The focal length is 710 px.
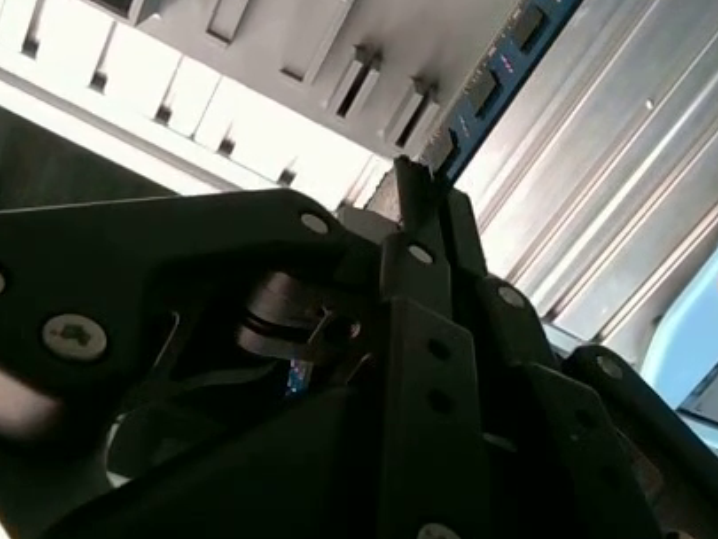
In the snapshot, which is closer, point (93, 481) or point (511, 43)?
point (93, 481)

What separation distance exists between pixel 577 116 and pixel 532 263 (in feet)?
0.329

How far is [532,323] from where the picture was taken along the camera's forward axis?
0.126 meters

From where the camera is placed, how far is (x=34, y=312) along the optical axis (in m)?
0.076

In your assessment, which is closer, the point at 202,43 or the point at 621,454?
the point at 621,454

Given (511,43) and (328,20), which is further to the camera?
(328,20)

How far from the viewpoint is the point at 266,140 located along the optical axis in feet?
1.359

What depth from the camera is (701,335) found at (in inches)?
16.69

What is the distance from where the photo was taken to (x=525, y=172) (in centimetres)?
41.7

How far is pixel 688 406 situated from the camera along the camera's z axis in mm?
460

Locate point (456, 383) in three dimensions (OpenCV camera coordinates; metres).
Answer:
(0.013, 0.015, 0.093)

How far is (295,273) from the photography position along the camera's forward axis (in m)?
0.112

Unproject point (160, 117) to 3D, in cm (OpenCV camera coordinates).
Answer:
(-11.6, -8.9, 41.2)

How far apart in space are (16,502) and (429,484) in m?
0.041

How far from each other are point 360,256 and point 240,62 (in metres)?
0.288

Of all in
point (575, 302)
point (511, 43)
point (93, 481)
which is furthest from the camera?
point (575, 302)

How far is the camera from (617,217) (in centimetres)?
42.9

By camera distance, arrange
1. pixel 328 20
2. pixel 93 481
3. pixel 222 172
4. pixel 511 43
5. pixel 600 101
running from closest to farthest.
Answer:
pixel 93 481 < pixel 511 43 < pixel 328 20 < pixel 600 101 < pixel 222 172

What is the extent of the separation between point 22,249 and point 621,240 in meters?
0.410

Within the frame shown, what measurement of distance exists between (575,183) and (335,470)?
0.373 m

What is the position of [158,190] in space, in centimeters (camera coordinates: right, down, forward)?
(-37.8, -14.9, 133.5)

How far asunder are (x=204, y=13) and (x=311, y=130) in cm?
8.7

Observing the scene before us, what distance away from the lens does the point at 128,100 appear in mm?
404
